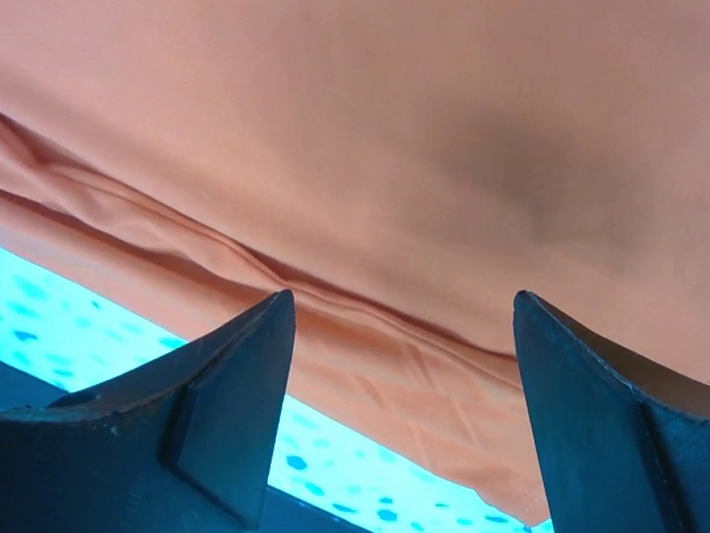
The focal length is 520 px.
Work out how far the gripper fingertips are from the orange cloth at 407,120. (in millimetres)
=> 53
